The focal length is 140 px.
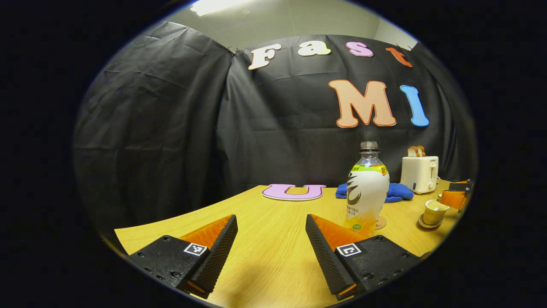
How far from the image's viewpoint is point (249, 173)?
0.899m

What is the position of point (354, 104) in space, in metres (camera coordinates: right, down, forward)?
(0.455, -0.339, 0.639)

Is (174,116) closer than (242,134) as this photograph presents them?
Yes

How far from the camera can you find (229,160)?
908 millimetres

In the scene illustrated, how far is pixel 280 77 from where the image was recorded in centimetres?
81.1

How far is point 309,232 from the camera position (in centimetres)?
12.3

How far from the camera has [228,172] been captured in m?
0.924

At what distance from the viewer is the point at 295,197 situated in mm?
552

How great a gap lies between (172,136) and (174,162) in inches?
6.77

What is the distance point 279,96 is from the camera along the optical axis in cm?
81.2

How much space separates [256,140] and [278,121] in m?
0.198

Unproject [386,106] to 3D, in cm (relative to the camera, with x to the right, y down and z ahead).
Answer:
(65.5, -33.7, 55.7)

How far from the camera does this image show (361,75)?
0.599 metres

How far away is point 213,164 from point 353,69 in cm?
123.6

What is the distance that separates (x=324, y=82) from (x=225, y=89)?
0.782 meters

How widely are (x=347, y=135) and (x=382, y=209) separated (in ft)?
1.613

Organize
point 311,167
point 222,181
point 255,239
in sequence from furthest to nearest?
point 222,181 > point 311,167 > point 255,239

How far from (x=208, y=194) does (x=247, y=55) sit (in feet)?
4.566

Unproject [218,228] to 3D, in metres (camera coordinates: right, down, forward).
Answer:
(-0.053, 0.076, 0.103)

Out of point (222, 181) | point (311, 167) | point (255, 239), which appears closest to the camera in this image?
point (255, 239)

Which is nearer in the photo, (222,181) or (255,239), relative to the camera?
(255,239)

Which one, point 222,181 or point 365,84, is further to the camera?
point 222,181

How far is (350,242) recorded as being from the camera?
75mm
